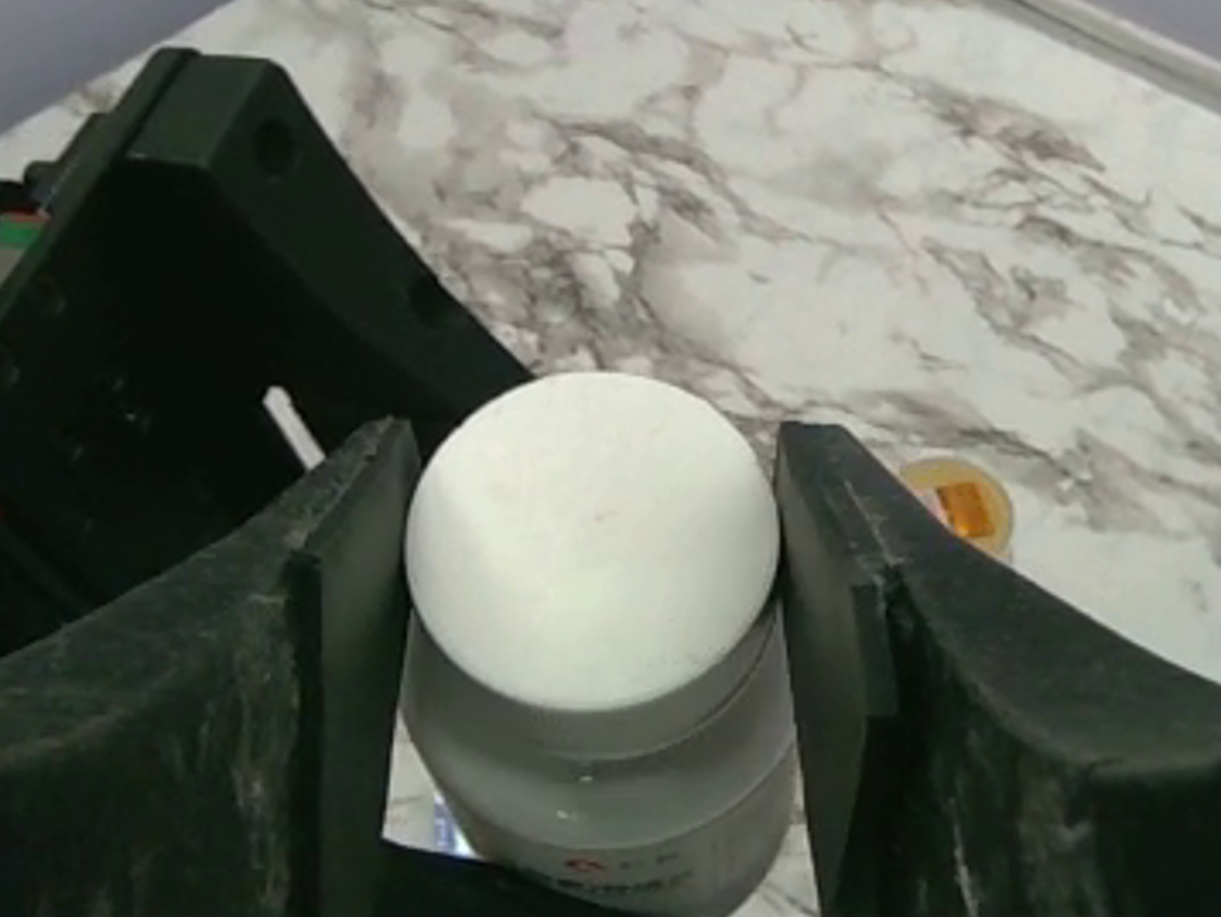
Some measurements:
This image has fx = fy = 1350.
Depth reading at the white cap seen at (596, 542), in inches? Use a full sentence.

In camera coordinates, the white cap seen at (596, 542) has a depth of 5.4 in.

Width across the bottle seen at (596, 686), please. [inches] Use a full sentence.

The bottle seen at (596, 686) has a width of 1.5 in.

Tell me if the white cap seen at (596, 542) would slide into a 0.62 in opening without touching the sides.

No

Q: distance between the bottle seen at (596, 686) and the white cap seen at (596, 542), in inches? Use a full sentence.

The estimated distance from the white cap seen at (596, 542) to the bottle seen at (596, 686) is 0.6 in.

In this picture, how far from the camera is the bottle seen at (596, 686), in inches? Use a full sentence.

The camera sees the bottle seen at (596, 686) at a depth of 5.1 in.

